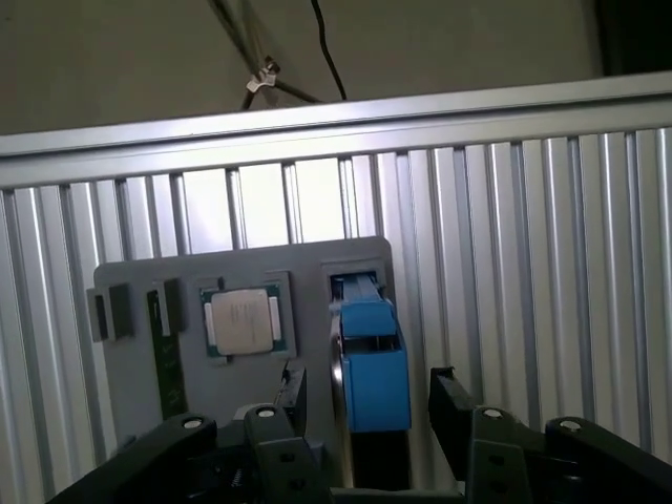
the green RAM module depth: 10.6 inches.
